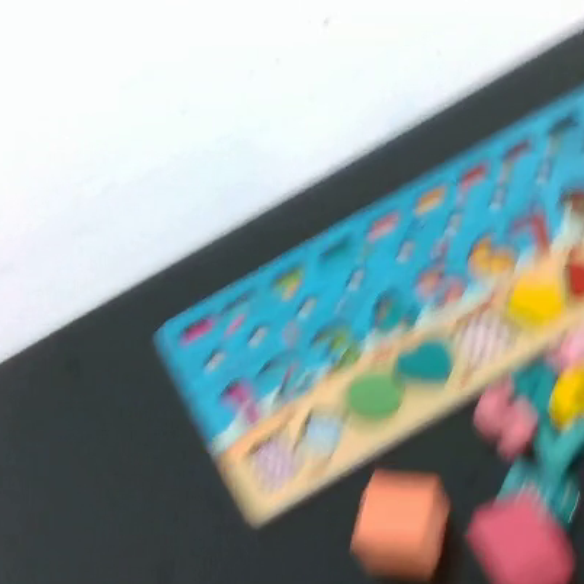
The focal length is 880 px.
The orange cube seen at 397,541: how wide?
4 centimeters
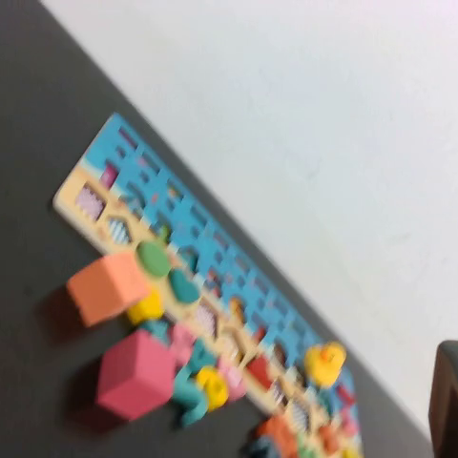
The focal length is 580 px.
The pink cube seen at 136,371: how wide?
6 centimeters
